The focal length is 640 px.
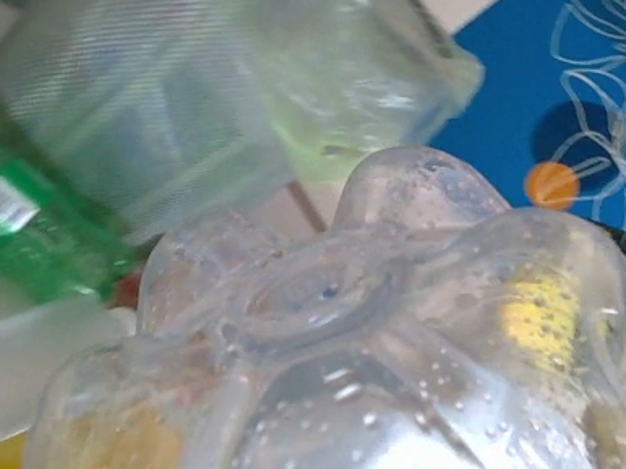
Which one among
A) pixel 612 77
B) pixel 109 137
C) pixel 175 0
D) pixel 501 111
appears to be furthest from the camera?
pixel 501 111

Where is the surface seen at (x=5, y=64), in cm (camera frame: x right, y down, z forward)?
(-20.2, -11.3, 43.2)

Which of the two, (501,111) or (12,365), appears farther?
(501,111)

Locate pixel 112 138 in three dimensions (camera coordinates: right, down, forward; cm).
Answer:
(-12.5, -6.1, 41.1)

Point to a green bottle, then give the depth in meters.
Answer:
(25,226), 0.385 meters

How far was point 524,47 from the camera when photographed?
74.0cm

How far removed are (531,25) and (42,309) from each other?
625mm

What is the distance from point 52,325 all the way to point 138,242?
118 mm

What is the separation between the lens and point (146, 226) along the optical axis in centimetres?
45.6

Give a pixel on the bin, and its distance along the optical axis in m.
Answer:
(211,34), 0.359 m

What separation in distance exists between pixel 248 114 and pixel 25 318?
0.165m

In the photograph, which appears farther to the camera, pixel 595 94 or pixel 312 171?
pixel 595 94

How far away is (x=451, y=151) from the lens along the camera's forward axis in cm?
79.1

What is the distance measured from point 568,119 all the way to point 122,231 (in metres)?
0.529

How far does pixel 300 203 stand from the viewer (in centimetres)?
82.0

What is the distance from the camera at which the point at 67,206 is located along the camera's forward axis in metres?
0.411

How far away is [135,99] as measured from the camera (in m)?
0.394

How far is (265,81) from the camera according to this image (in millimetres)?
363

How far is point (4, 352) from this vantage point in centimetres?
32.5
